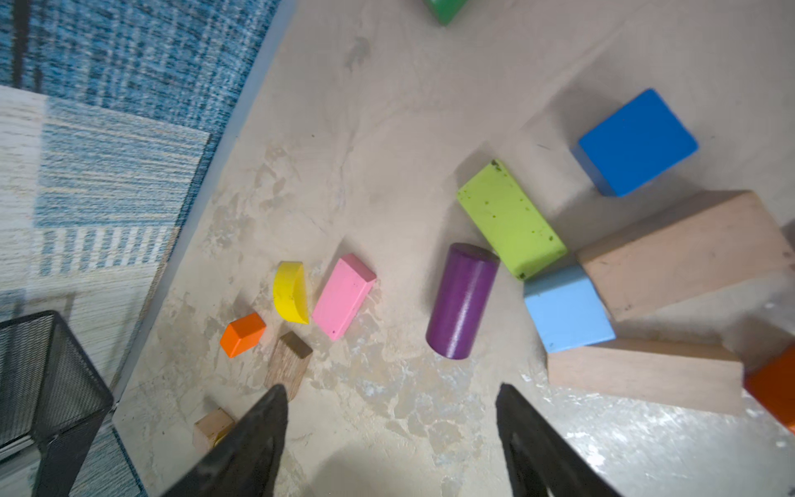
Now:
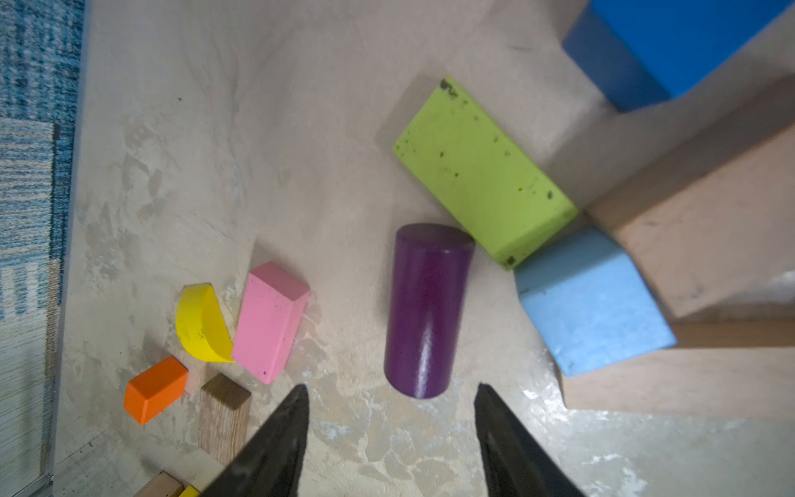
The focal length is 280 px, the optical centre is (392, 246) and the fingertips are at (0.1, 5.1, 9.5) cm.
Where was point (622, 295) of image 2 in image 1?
[585, 303]
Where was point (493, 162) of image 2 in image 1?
[518, 213]
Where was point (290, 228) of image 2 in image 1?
[372, 232]
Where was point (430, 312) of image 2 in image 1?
[466, 298]
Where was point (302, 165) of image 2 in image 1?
[388, 192]
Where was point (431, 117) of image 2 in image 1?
[482, 179]
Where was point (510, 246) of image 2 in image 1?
[523, 266]
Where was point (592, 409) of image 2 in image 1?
[567, 388]
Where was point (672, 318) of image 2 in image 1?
[613, 322]
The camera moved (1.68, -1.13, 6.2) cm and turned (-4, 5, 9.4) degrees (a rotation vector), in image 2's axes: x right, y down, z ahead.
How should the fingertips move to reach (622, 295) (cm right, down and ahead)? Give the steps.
Match in image 1: (585, 303)
Lens distortion: small
Corrected for the turn = (585, 303) rotated by (4, -5, -9.4) degrees = (554, 252)
Parallax in x = 554 - 622 = -68 px
Pixels from centre = 554 - 392 = 162 px
Depth = (focal length * move right - pixels from centre * move ahead) / parallax = (280 * 1.68 - 162 * 6.2) / (-68) = (470.4 - 1004.4) / (-68) = -534 / (-68) = 7.9 cm
Right of the camera = (x - centre x) * depth / focal length = (622 - 392) * 7.9 / 280 = 6.5 cm
Down from the camera = (y - centre y) * depth / focal length = (295 - 246) * 7.9 / 280 = 1.4 cm
From the fingertips = (right, down, depth) - fingertips = (6.5, 1.4, 7.9) - (0.1, 5.1, 9.5) = (6.4, -3.7, -1.6) cm
Is that point where the fingertips would close? no
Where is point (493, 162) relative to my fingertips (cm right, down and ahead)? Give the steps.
Match in image 1: (518, 213)
Lens distortion: small, but non-square pixels can throw off triangulation
Depth ~ 9.3 cm
Right of the camera ~ 3.3 cm
Down from the camera ~ -2.6 cm
From the fingertips = (right, down, depth) - fingertips = (3.3, -2.6, 9.3) - (0.1, 5.1, 9.5) = (3.2, -7.7, -0.2) cm
Is that point where the fingertips would close? no
